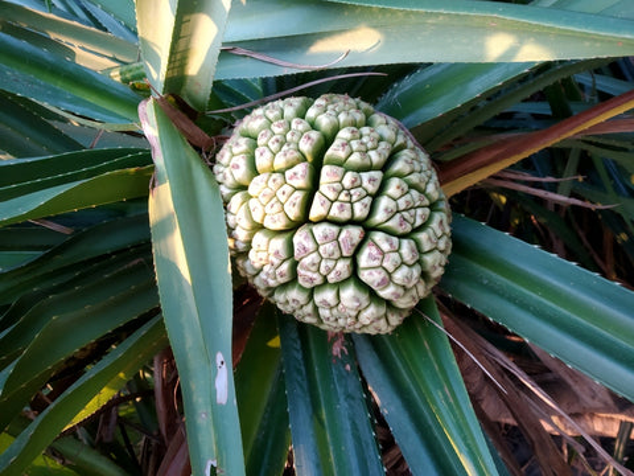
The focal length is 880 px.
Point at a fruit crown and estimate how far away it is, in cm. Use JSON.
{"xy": [333, 213], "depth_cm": 60.2}
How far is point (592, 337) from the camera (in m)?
0.605
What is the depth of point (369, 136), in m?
0.619
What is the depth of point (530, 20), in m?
0.536
